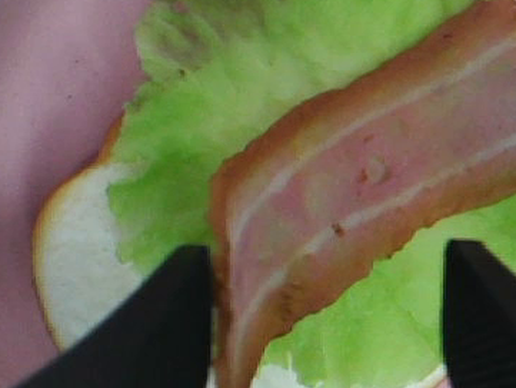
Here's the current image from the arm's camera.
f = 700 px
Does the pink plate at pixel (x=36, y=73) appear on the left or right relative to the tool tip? left
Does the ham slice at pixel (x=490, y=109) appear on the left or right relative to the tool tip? right
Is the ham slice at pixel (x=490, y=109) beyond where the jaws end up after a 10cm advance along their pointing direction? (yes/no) No.
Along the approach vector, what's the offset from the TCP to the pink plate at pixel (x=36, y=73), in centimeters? 7.0
